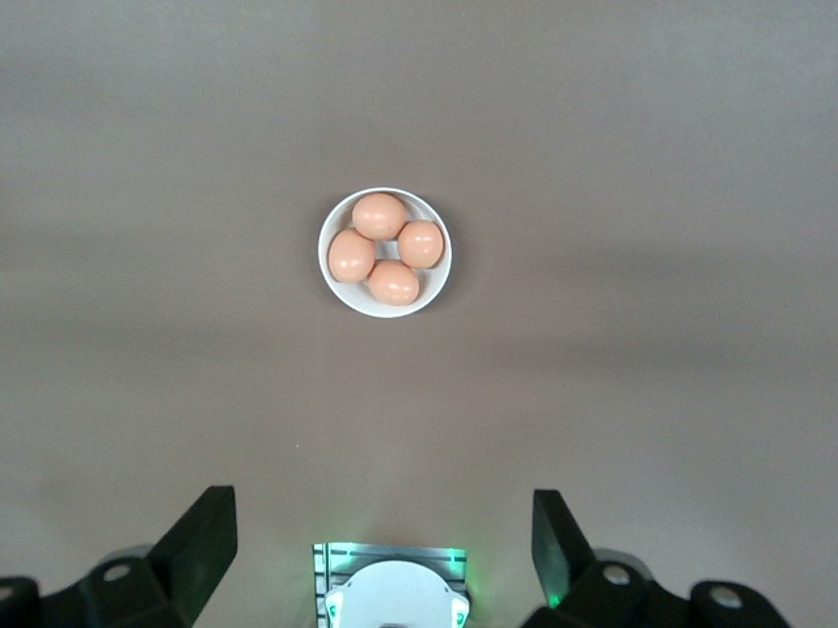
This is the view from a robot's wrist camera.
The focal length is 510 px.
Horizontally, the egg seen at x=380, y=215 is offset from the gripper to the left.
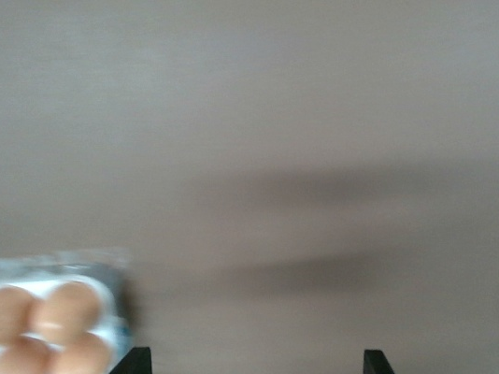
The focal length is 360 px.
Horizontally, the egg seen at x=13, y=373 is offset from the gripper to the left.
